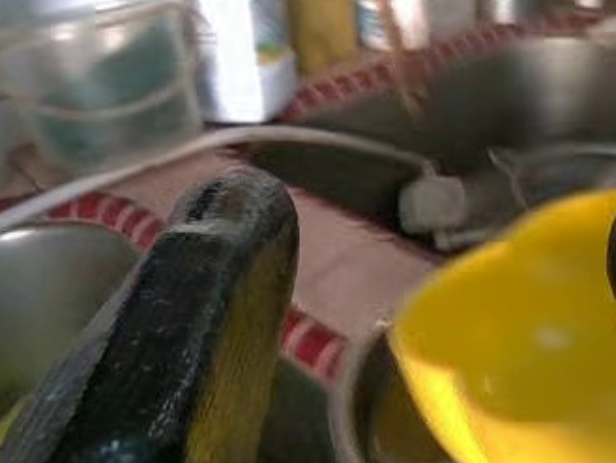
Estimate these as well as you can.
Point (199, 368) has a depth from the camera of 6 centimetres.
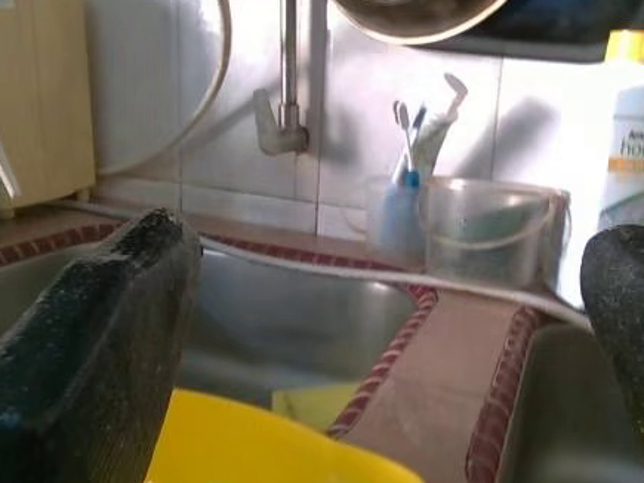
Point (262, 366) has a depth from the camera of 65 centimetres.
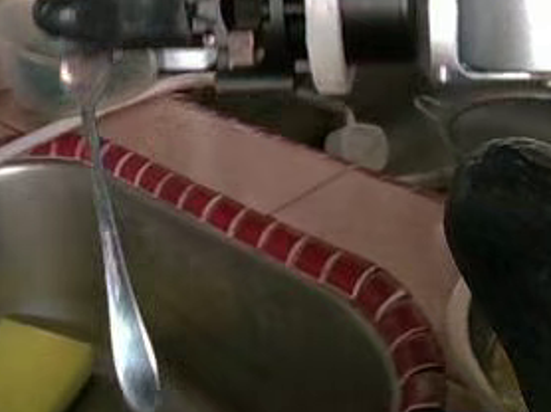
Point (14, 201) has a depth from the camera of 49 centimetres.
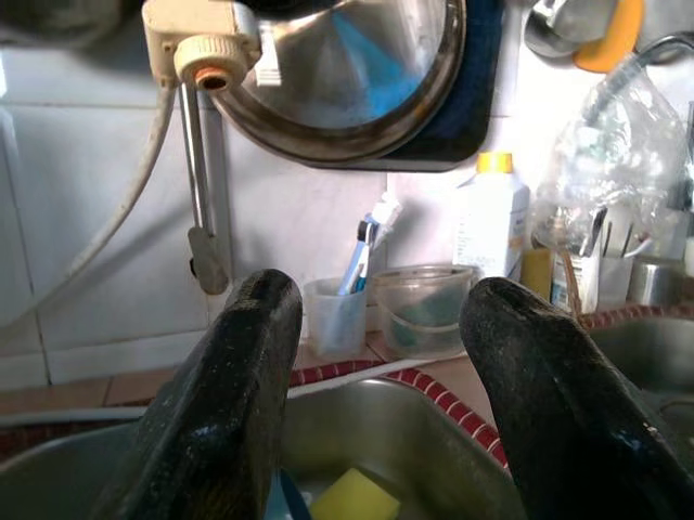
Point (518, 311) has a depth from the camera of 8 centimetres.
